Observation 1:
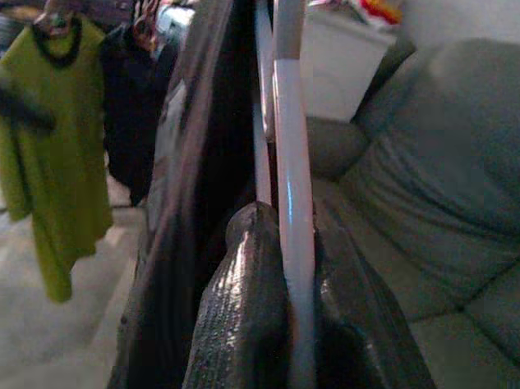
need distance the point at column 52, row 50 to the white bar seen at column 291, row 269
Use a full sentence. Measured point to point, the point at column 52, row 50 and the white bar seen at column 291, row 269 are 734 millimeters apart.
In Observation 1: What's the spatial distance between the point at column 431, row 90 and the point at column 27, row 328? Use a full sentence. The Euclidean distance from the point at column 431, row 90 to the point at column 27, row 328 measures 1219 millimeters.
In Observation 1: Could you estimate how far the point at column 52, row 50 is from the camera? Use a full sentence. The image puts the point at column 52, row 50 at a depth of 612 millimeters.
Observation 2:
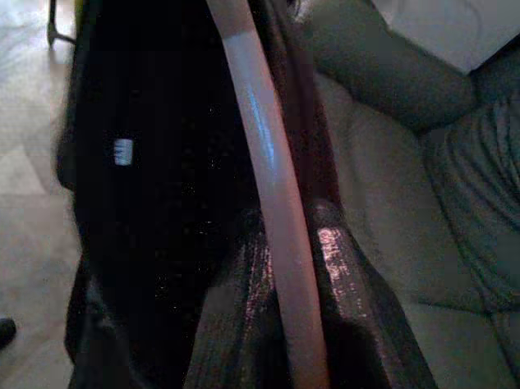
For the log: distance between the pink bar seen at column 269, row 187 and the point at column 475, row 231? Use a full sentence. The pink bar seen at column 269, row 187 and the point at column 475, row 231 sit about 805 millimeters from each other.
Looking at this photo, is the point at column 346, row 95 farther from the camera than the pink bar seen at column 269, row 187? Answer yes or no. Yes.
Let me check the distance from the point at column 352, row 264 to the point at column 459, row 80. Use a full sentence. The real-world distance between the point at column 352, row 264 and the point at column 459, row 80 is approximately 1021 millimeters.
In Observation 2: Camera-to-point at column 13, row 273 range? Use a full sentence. Relative to the camera, the point at column 13, row 273 sits at a depth of 718 millimeters.
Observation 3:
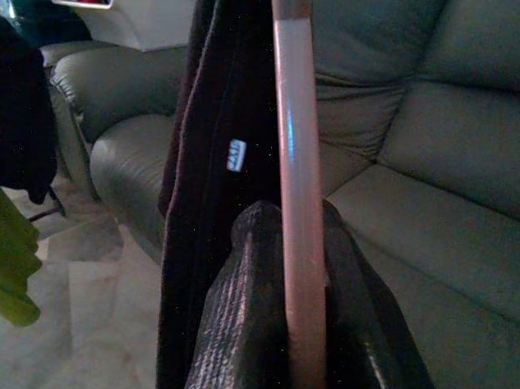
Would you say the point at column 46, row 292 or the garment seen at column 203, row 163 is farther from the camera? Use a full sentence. Comparing the point at column 46, row 292 with the garment seen at column 203, row 163, the object at greater depth is the point at column 46, row 292.
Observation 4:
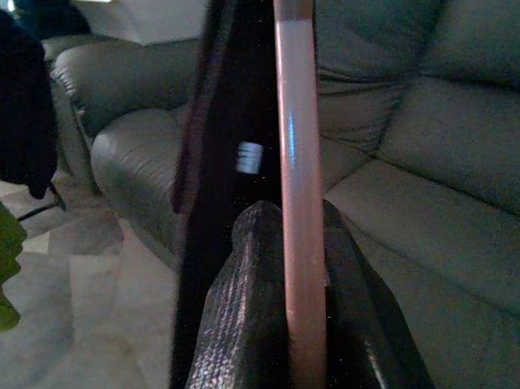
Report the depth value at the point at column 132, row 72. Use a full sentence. In camera coordinates, the point at column 132, row 72 has a depth of 834 millimeters.
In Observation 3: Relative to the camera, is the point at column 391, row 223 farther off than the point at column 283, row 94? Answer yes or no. Yes.
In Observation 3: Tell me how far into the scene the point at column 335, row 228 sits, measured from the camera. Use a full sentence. Looking through the camera, the point at column 335, row 228 is about 76 millimeters away.
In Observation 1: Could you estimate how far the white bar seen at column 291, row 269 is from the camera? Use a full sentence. The white bar seen at column 291, row 269 is at a depth of 66 millimeters.
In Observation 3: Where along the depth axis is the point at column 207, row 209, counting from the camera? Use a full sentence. The camera depth at the point at column 207, row 209 is 102 millimeters.
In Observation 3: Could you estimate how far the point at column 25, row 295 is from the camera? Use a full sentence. The point at column 25, row 295 sits 767 millimeters from the camera.
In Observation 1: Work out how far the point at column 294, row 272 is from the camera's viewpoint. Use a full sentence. The point at column 294, row 272 sits 66 millimeters from the camera.
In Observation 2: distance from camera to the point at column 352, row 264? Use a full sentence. Measured from the camera, the point at column 352, row 264 is 61 millimeters away.
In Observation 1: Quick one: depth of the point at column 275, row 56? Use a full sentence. Along the camera's viewing axis, the point at column 275, row 56 is 76 millimeters out.
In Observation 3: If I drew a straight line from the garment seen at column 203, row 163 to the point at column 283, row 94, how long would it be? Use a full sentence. The segment joining the garment seen at column 203, row 163 and the point at column 283, row 94 has a length of 44 millimeters.
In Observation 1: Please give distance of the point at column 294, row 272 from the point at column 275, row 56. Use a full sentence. The Euclidean distance from the point at column 294, row 272 to the point at column 275, row 56 measures 49 millimeters.
